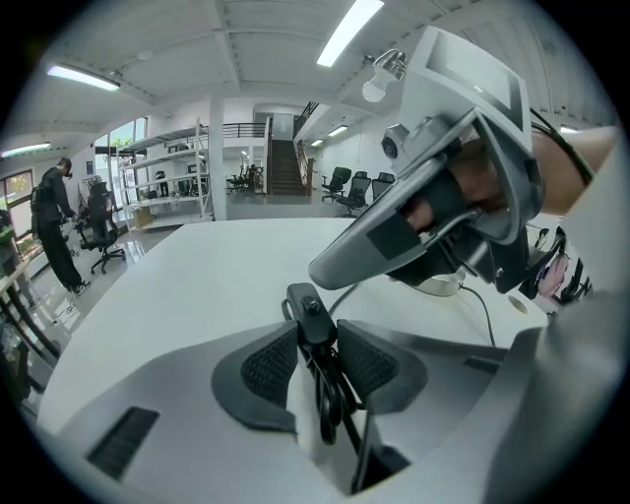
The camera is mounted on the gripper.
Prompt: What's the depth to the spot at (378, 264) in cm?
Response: 8 cm

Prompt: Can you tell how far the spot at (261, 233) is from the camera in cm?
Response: 34 cm

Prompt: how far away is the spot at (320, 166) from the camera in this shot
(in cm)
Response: 538 cm

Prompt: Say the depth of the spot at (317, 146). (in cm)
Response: 506 cm

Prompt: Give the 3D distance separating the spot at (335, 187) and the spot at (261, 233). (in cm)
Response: 400 cm

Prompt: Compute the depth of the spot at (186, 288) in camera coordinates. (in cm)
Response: 16 cm

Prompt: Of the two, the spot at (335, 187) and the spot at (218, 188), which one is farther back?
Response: The spot at (335, 187)

